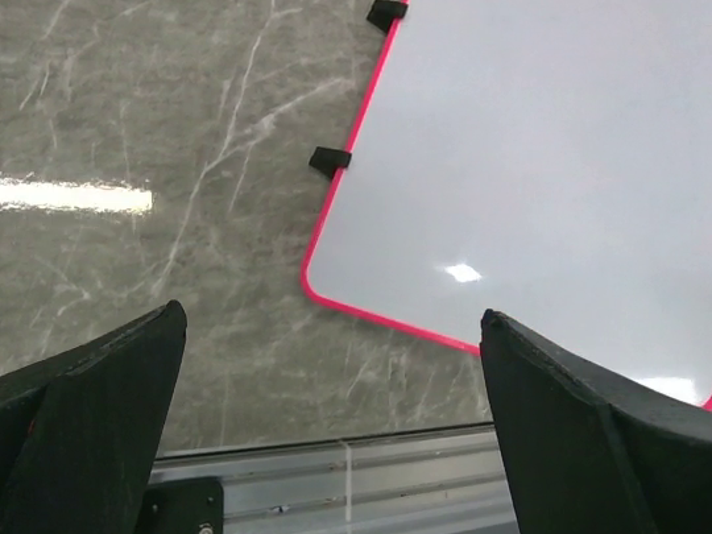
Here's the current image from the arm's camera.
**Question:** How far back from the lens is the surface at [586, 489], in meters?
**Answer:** roughly 0.083 m

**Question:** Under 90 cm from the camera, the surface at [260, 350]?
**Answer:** yep

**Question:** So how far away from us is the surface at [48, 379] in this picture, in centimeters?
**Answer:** roughly 9.0 cm

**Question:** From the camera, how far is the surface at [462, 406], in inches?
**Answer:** roughly 19.2 in

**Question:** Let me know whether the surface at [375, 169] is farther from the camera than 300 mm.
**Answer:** yep

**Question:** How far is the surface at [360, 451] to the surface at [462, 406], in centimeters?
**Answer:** roughly 10.8 cm

